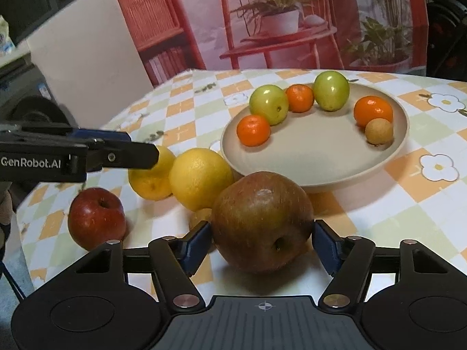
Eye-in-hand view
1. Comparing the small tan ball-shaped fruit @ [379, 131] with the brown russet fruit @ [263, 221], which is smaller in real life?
small tan ball-shaped fruit
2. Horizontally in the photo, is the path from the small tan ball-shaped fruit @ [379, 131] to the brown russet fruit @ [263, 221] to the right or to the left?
left
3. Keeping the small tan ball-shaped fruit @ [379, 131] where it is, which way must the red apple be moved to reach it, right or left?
right
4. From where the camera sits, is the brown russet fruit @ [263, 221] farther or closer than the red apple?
closer
